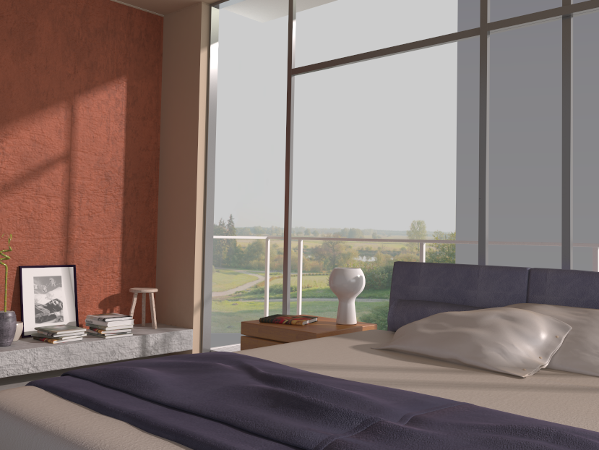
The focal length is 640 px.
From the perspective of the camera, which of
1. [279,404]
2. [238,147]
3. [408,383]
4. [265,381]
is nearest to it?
[279,404]

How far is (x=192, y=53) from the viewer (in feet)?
18.8

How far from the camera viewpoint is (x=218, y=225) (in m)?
22.5

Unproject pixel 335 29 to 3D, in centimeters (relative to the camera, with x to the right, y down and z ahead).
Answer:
(131, -710, 2307)

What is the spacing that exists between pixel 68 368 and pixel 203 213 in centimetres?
167

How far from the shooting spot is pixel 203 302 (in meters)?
5.68

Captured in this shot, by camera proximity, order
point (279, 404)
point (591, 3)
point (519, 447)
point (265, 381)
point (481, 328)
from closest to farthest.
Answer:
point (519, 447) < point (279, 404) < point (265, 381) < point (481, 328) < point (591, 3)

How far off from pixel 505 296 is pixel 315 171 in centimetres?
1976

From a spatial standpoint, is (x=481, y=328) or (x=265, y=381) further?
(x=481, y=328)

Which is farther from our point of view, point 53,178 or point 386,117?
point 386,117

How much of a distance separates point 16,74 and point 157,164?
1.45 metres

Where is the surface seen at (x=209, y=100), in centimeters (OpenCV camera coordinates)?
(-80, -110, 571)

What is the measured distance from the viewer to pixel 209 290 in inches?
225

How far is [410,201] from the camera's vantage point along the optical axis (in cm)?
2332

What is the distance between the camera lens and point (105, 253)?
18.6ft

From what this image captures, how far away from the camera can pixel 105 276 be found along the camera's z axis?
5664 mm

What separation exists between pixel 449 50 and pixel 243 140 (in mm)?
8418

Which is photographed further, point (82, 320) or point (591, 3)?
point (82, 320)

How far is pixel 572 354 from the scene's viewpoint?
2600 millimetres

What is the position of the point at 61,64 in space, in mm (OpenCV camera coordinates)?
(-1976, -1328, 5353)

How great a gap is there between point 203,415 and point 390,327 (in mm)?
1884

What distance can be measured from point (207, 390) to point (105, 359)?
10.5 ft

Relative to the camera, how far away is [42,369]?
4670 millimetres
